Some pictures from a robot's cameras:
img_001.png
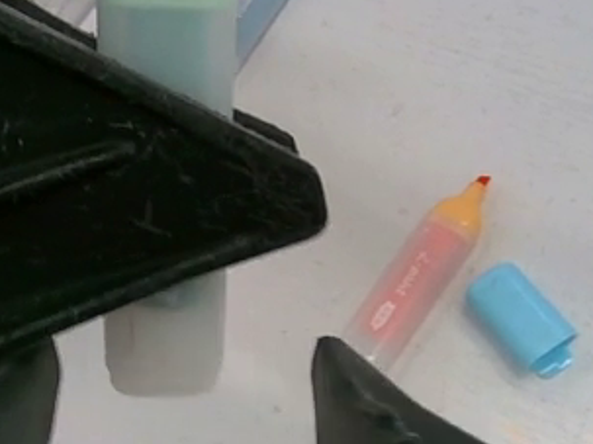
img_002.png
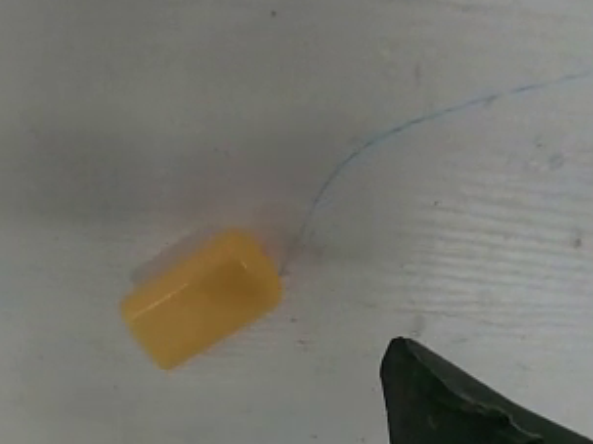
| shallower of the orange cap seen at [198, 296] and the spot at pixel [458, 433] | the spot at pixel [458, 433] |
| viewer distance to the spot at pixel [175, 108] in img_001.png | 0.122 meters |
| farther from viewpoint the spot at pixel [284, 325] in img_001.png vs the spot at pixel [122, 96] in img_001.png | the spot at pixel [284, 325] in img_001.png |
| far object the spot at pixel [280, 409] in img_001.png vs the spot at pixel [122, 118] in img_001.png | the spot at pixel [280, 409] in img_001.png |
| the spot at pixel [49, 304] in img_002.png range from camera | 0.216 meters |
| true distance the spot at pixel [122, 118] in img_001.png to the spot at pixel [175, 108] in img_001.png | 0.008 meters |
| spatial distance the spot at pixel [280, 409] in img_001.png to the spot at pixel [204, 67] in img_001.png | 0.220 meters |
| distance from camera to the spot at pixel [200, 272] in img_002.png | 0.195 meters |
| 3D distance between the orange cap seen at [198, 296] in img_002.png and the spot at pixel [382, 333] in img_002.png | 0.054 meters |
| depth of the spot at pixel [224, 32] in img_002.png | 0.193 meters |
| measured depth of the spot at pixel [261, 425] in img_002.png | 0.226 meters |
